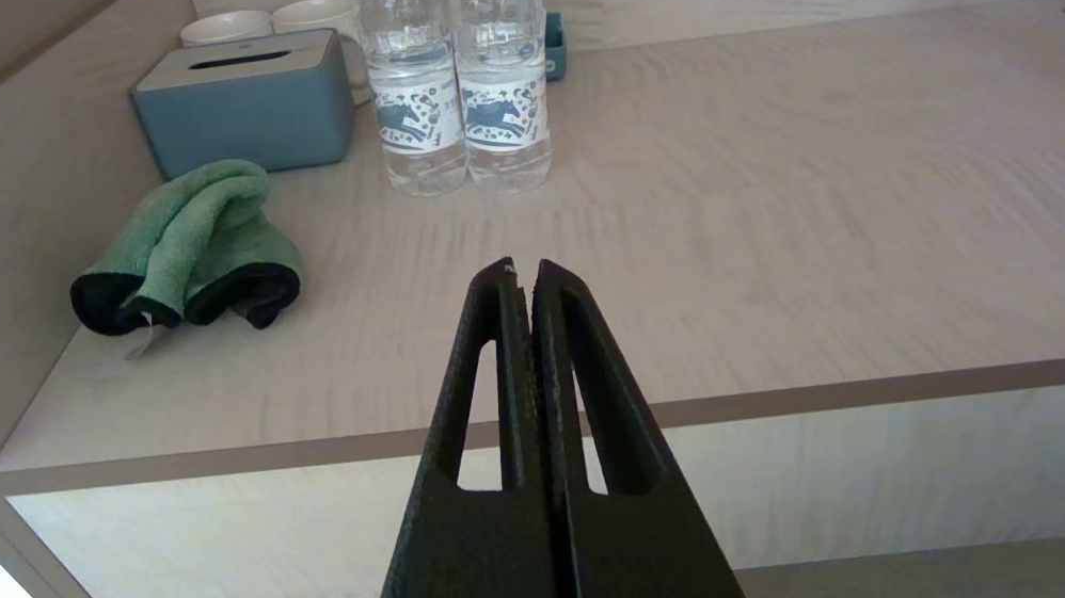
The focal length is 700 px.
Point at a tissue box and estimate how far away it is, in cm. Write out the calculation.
Pixel: (244, 99)
Edges: (141, 121), (349, 92)
Span in pixels = √((349 - 141)² + (121 - 92)²) = 210 px
Physical span ≈ 17.1 cm
Depth = focal length · physical span / span in pixels = 700 · 17.1 / 210 = 57.0 cm
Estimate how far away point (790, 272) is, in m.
0.422
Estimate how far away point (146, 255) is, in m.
0.427
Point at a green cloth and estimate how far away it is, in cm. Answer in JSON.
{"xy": [197, 261], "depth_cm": 42.2}
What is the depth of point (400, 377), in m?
0.392
